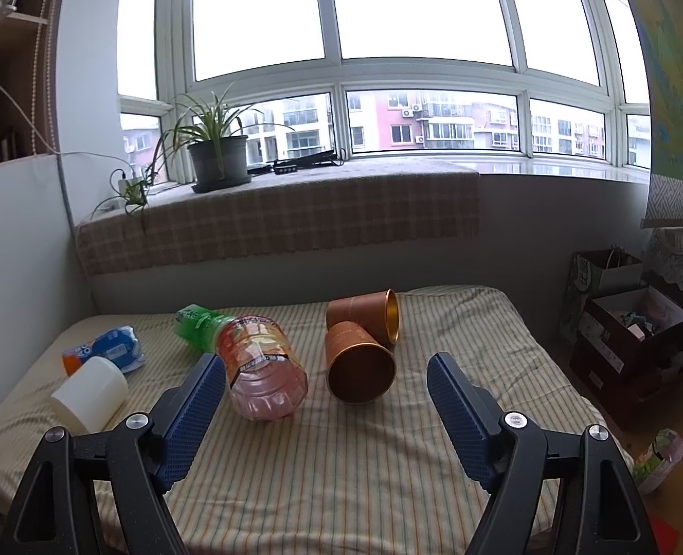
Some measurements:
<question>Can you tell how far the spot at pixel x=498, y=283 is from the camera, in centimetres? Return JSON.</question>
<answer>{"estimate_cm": 65.3}</answer>
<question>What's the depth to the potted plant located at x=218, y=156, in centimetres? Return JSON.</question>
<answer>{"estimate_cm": 63.3}</answer>
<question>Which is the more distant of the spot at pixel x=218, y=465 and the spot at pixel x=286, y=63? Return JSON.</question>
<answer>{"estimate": "spot at pixel x=286, y=63"}</answer>
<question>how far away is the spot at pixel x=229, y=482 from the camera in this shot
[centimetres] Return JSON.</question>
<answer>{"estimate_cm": 22.8}</answer>
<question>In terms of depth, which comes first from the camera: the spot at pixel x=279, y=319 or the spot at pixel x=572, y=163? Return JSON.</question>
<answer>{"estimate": "spot at pixel x=279, y=319"}</answer>
